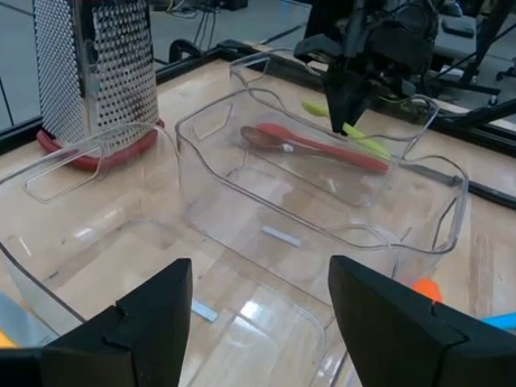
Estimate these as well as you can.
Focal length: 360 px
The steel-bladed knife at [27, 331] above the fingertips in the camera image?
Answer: No.
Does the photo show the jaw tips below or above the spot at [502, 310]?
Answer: The jaw tips appear above the spot at [502, 310] in the photo.
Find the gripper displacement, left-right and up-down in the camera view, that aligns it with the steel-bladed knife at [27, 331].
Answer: Shift it 6.5 inches to the left and 5.3 inches down.
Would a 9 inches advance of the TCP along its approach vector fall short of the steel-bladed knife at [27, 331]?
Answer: no
